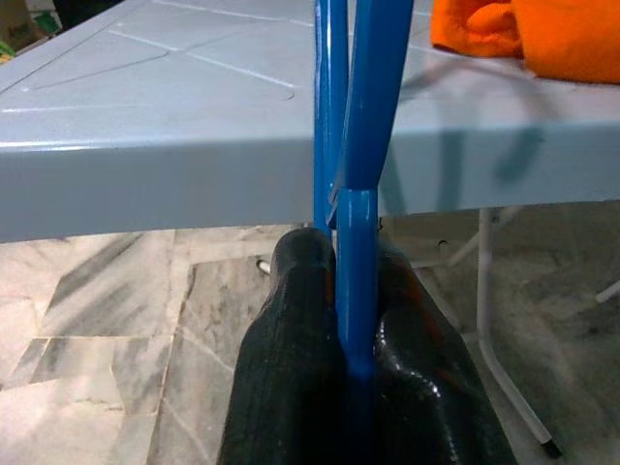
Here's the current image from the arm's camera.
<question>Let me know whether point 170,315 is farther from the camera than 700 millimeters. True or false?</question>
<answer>True</answer>
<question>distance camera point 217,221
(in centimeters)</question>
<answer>Approximately 15.2 centimeters.</answer>
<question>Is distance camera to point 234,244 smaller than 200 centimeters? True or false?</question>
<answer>True</answer>
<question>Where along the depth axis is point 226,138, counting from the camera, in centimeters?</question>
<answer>Maybe 13.9 centimeters.</answer>
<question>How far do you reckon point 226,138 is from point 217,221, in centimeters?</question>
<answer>~3.2 centimeters</answer>
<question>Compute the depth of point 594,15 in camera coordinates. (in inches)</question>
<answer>About 7.4 inches.</answer>
